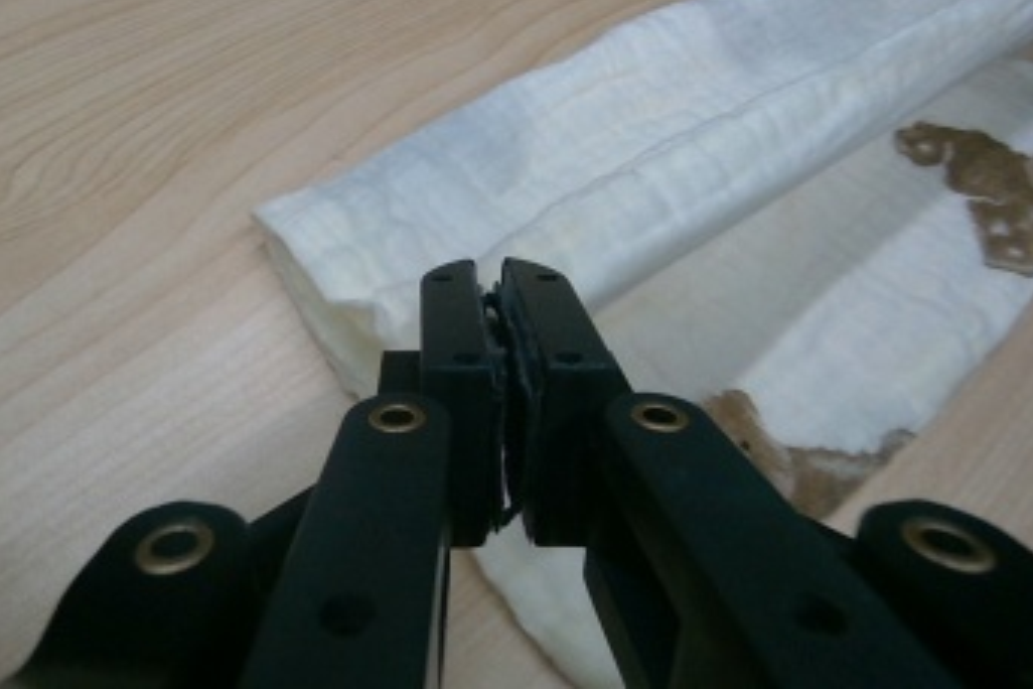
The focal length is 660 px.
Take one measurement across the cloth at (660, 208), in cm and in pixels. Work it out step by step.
Physical span ≈ 22.8 cm
Edge pixels: (264, 208), (965, 208)
Apparent span = 965 − 264 = 701 px
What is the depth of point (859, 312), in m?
0.192
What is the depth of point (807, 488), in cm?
16.4
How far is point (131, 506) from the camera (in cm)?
14.7
